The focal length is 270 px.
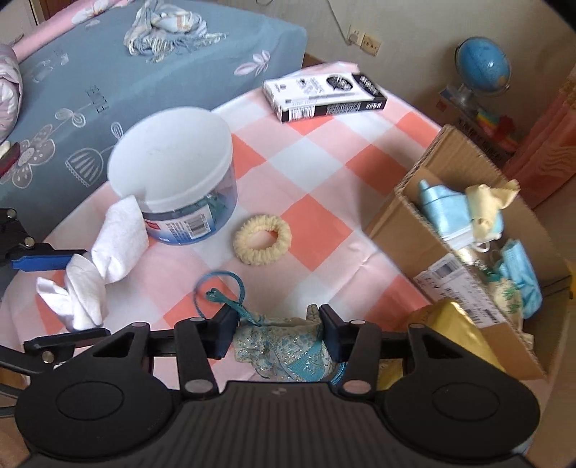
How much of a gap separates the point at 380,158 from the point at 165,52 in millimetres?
594

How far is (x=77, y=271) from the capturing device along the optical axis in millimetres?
129

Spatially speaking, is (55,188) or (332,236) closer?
(332,236)

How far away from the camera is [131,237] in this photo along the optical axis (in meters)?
0.150

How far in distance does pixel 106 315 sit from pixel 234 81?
695mm

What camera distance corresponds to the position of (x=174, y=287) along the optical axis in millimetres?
206

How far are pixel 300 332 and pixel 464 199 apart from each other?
19.3cm

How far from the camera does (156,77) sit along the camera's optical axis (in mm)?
466

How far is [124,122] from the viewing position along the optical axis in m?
0.482

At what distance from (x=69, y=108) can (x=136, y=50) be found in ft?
0.747

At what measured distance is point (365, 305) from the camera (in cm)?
21.0

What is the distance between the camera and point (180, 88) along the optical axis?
0.530 meters

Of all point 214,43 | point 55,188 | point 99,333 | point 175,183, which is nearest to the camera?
point 99,333

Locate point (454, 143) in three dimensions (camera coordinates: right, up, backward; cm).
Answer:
(18.0, 10.8, -21.9)

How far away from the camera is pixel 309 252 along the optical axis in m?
0.225

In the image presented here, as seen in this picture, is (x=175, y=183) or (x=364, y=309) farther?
(x=364, y=309)

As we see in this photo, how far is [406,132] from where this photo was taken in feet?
0.985

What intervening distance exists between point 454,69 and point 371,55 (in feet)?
1.335

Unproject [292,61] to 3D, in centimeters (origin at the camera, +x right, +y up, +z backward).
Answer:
(3.7, 56.6, -67.3)

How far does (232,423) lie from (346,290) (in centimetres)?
18.3

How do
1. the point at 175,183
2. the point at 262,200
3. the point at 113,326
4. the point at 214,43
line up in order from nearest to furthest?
the point at 175,183 → the point at 113,326 → the point at 262,200 → the point at 214,43

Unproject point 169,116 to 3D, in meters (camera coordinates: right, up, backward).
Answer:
(-0.093, 0.109, -0.191)
